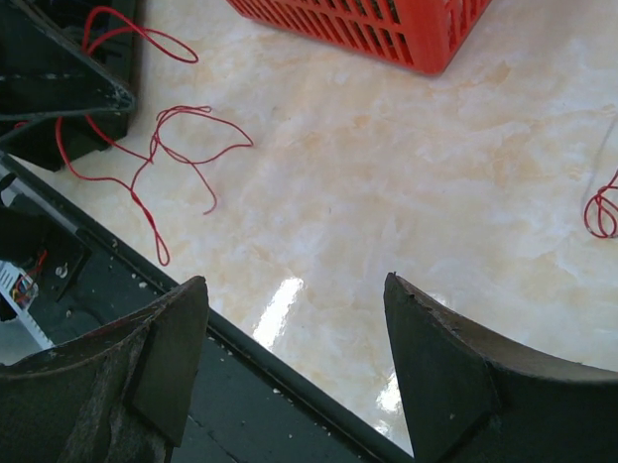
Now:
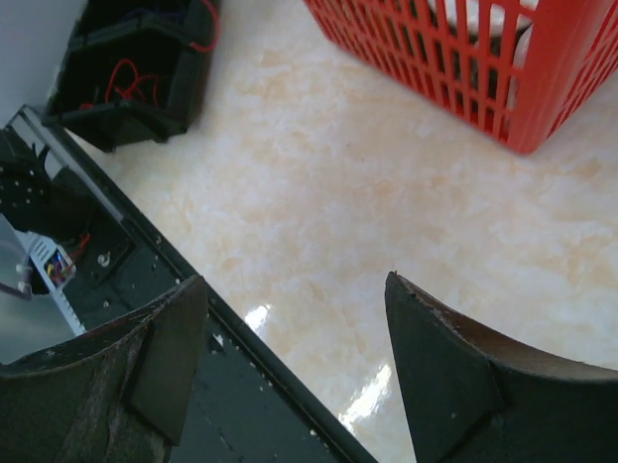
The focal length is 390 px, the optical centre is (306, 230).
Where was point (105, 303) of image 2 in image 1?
[68, 313]
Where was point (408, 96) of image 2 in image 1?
[323, 50]
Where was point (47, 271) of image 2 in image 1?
[12, 296]
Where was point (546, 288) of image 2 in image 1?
[476, 195]
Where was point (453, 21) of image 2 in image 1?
out of view
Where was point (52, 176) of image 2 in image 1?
[7, 204]
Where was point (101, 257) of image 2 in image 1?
[59, 269]
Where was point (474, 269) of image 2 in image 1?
[406, 194]
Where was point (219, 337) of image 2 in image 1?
hidden
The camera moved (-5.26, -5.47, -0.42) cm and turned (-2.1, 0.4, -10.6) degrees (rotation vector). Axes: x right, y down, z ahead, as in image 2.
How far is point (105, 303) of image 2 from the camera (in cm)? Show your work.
In image 1: (68, 313)
Lens distortion: small
Without the rotation = (68, 313) rotated by (2.1, -0.4, 10.6) degrees = (56, 253)
Shift in y = 253 − 303 = -50 px
Pixels from centre = 253 − 230 = 23 px
Depth = (focal length × move down − pixels from centre × move ahead) ÷ shift = (390 × (-5.47) − 23 × (-0.42)) ÷ (-50) = (-2133.3 − (-9.66)) ÷ (-50) = -2123.64 ÷ (-50) = 42.5 cm
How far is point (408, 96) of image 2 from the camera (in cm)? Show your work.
In image 1: (323, 50)
Lens distortion: small
Without the rotation = (323, 50) rotated by (2.1, -0.4, 10.6) degrees = (355, 39)
Shift in y = 39 − 96 = -57 px
Pixels from centre = 39 − 230 = -191 px
Depth = (focal length × move down − pixels from centre × move ahead) ÷ shift = (390 × (-5.47) − (-191) × (-0.42)) ÷ (-57) = (-2133.3 − 80.22) ÷ (-57) = -2213.52 ÷ (-57) = 38.8 cm
